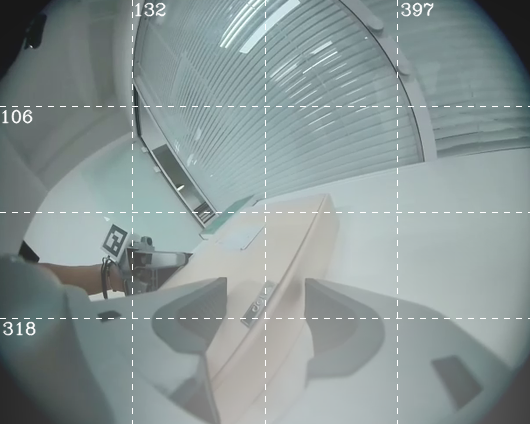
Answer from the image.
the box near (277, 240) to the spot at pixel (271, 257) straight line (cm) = 2.0
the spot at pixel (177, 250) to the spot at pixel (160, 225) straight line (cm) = 39.6
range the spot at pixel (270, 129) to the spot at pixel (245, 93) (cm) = 14.6
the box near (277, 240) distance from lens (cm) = 13.6
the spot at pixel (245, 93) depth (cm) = 32.3
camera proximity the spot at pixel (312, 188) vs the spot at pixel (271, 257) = spot at pixel (271, 257)
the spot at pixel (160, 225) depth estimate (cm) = 141.1
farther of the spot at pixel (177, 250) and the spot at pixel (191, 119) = spot at pixel (177, 250)
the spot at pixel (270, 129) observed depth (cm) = 36.5
